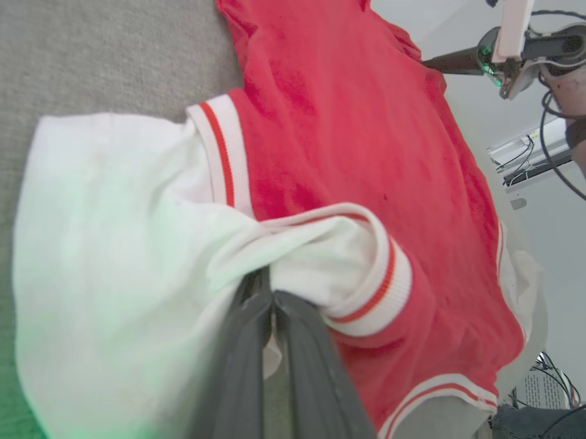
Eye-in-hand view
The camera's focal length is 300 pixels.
Pixel 108,363 is at a depth of 8 centimetres.
Pixel 103,33 lies at a distance from pixel 190,194 of about 7 centimetres.
Taking depth into account, pixel 108,363 and pixel 148,244 are 3 centimetres apart.
Pixel 387,181 and pixel 80,276 are 18 centimetres apart.
From the camera's viewpoint, the farther of pixel 148,244 and pixel 430,27 is pixel 430,27.
